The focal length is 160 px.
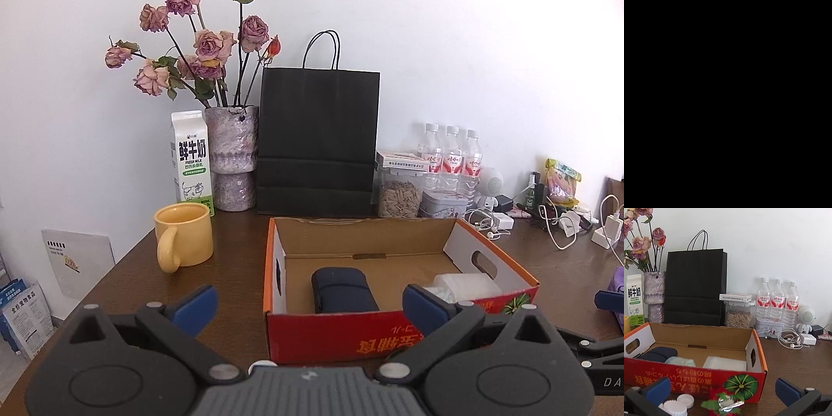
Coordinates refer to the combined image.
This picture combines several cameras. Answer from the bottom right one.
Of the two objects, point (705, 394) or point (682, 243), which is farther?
point (682, 243)

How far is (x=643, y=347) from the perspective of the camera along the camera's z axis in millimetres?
407

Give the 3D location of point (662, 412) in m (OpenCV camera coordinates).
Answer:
(-0.030, 0.044, 0.057)

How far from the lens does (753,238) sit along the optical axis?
0.663 meters

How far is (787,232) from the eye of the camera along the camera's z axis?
633mm

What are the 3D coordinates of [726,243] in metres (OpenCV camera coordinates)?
(-0.004, -0.312, 0.686)

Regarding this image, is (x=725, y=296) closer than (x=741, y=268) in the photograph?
Yes

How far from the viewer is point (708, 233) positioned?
2.253ft

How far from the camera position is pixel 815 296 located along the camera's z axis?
665 mm

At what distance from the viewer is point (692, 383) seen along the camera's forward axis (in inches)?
9.57

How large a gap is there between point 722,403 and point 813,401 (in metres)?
0.175

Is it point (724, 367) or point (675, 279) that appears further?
point (675, 279)

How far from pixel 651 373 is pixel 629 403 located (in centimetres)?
20.2

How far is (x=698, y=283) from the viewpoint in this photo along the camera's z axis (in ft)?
2.060

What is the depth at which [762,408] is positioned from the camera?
237 mm

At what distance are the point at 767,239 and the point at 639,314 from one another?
65.6 centimetres

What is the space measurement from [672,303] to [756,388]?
0.534 m

